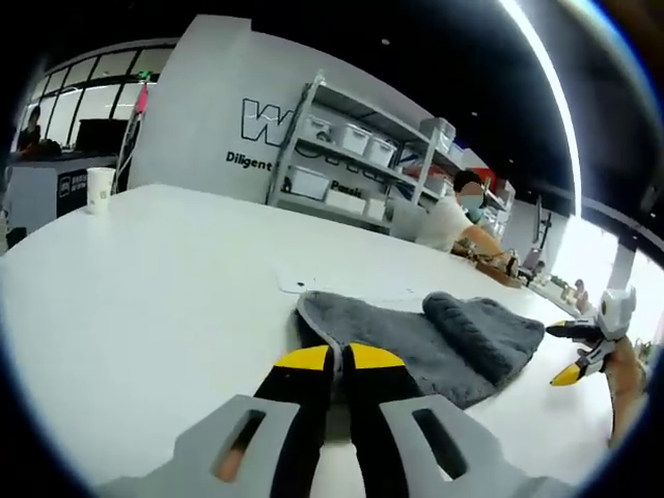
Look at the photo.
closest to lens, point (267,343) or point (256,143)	point (267,343)
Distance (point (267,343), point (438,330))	214 mm
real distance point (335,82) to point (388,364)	2930 mm
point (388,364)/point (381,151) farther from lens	point (381,151)
